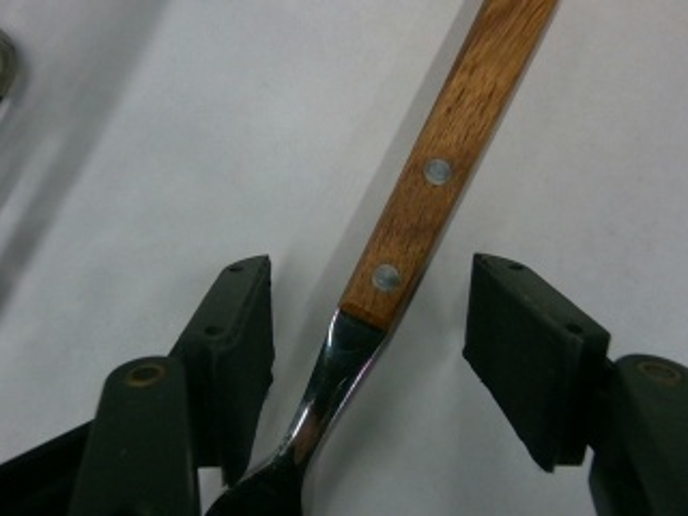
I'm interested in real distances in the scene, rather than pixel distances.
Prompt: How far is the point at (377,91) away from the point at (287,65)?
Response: 0.9 inches

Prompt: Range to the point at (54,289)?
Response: 4.4 inches

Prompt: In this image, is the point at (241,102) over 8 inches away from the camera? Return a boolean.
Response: false

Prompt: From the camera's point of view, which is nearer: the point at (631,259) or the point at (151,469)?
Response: the point at (151,469)

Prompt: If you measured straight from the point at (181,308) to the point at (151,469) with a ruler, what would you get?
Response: 2.7 inches

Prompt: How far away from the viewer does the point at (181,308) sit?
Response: 4.5 inches

